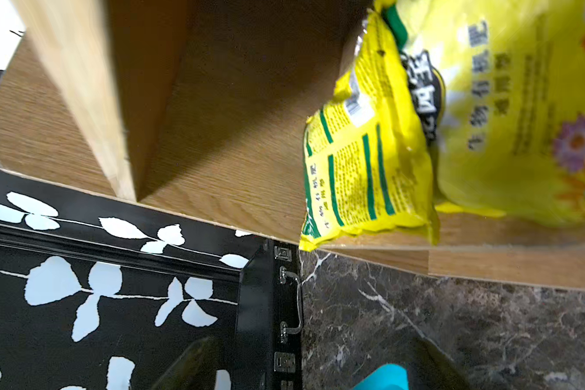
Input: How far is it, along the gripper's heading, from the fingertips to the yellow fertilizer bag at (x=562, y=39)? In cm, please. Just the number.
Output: 3.7
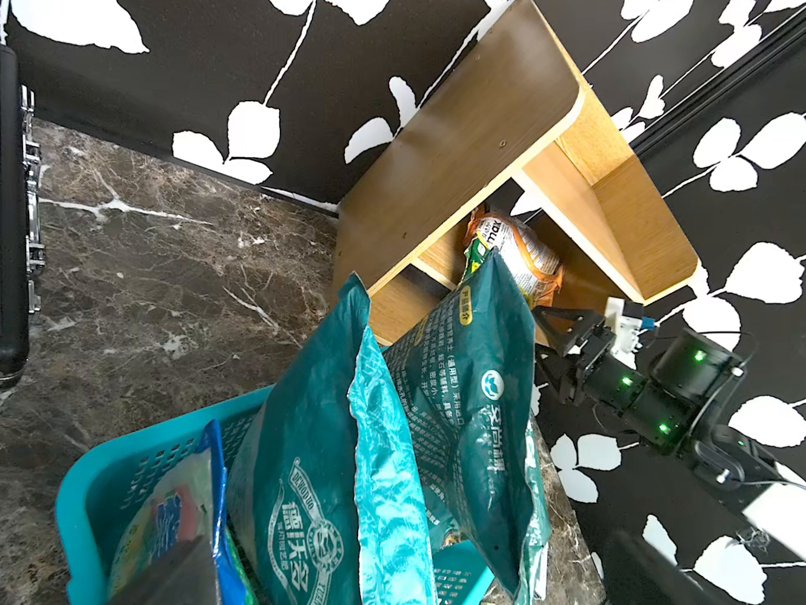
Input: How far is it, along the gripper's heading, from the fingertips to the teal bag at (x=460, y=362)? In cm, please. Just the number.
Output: 16.9
